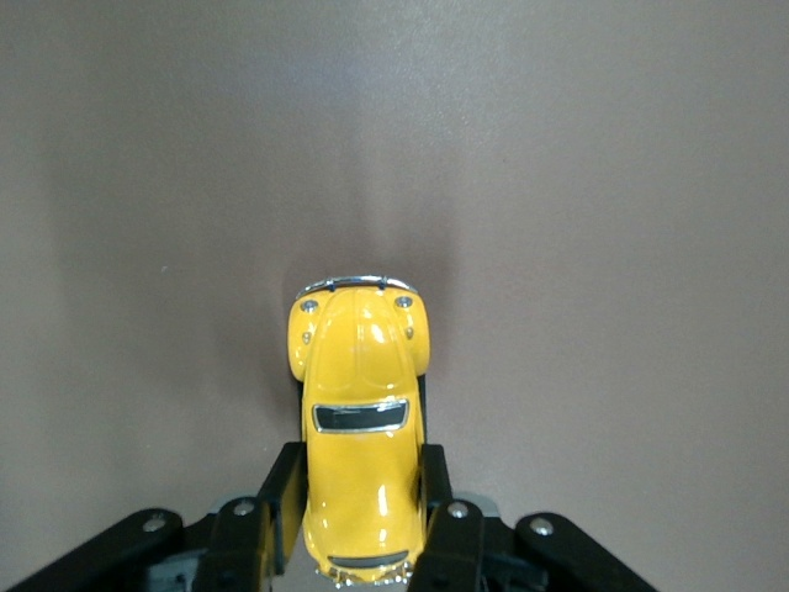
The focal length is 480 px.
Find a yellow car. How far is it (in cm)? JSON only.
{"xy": [358, 329], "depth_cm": 14.3}
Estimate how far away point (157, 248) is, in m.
0.161
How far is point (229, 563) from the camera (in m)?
0.092
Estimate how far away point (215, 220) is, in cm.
16.2
